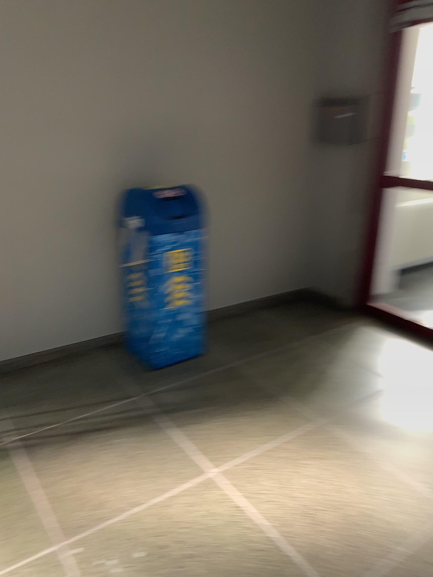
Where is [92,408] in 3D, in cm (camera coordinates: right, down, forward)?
(-66, 64, 254)

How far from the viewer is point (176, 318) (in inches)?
114

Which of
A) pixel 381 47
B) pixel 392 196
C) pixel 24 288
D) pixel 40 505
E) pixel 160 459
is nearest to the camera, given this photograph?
pixel 40 505

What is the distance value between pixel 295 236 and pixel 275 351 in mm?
1186

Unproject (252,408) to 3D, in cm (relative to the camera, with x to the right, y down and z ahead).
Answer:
(19, 65, 256)

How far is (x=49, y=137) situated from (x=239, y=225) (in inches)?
58.6

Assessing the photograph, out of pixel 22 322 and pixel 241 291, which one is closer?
pixel 22 322

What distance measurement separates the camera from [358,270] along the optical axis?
12.5 ft

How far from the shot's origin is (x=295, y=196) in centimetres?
385

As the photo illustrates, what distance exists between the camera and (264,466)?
213cm

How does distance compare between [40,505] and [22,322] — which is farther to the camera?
[22,322]

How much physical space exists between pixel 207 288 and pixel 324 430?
155 centimetres

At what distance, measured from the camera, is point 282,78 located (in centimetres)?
345

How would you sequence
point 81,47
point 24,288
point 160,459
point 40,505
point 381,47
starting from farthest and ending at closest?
1. point 381,47
2. point 24,288
3. point 81,47
4. point 160,459
5. point 40,505

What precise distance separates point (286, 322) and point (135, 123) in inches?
70.0

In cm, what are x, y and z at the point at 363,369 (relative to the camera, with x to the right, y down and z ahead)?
(90, 51, 297)

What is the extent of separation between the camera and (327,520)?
1.85m

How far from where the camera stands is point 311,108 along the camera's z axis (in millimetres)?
3688

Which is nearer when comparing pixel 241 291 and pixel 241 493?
pixel 241 493

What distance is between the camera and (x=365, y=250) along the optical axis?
3.73m

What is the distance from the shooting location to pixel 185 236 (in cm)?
276

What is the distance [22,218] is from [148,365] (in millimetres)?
1124

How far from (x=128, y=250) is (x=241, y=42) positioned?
1.58 m
